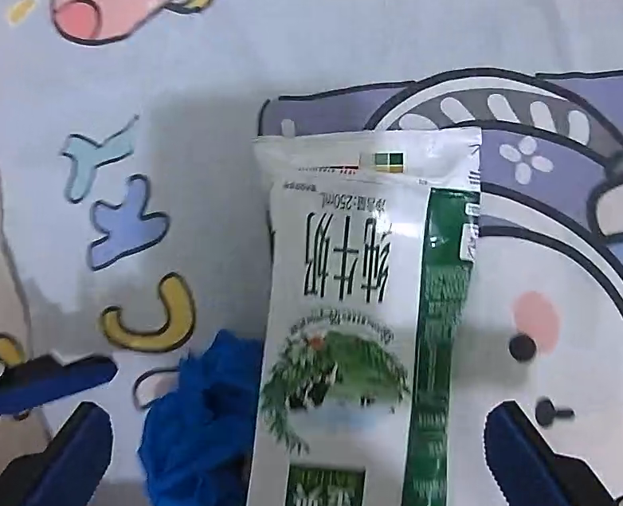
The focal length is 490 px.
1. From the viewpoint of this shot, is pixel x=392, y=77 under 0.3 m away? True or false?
True
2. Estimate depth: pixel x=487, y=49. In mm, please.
178 mm
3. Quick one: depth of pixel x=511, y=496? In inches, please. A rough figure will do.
4 in
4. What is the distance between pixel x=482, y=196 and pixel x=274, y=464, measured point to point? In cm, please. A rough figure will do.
12 cm
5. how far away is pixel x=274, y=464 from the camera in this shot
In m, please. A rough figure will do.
0.15 m
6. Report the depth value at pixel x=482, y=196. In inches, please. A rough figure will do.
7 in
